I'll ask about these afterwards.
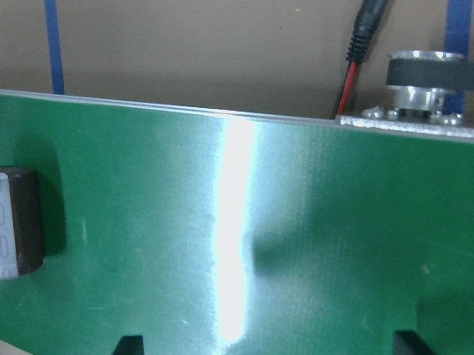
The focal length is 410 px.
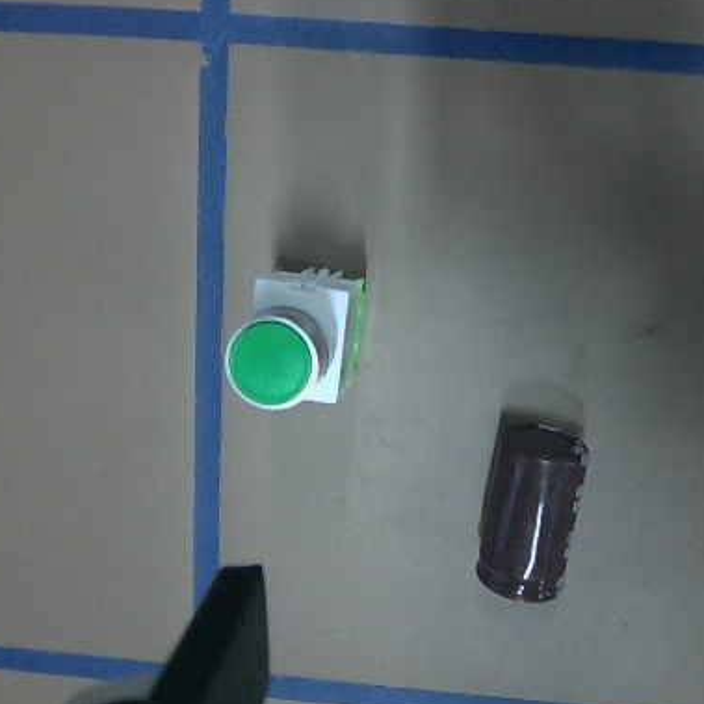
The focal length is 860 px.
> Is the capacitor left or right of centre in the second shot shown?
right
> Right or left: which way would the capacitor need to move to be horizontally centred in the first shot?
right
